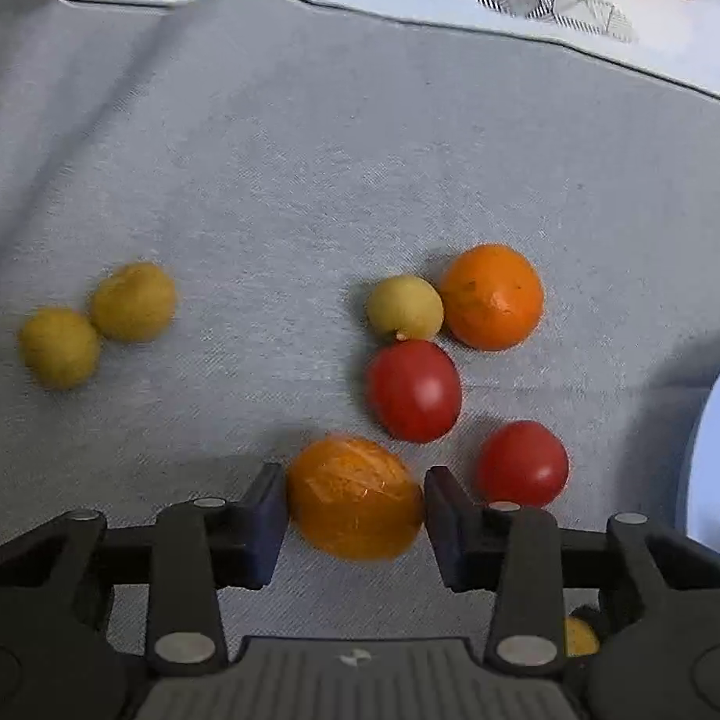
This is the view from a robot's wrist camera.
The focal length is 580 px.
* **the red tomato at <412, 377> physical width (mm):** 31
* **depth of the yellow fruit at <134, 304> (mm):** 178
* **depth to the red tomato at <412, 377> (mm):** 186
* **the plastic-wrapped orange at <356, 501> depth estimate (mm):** 142
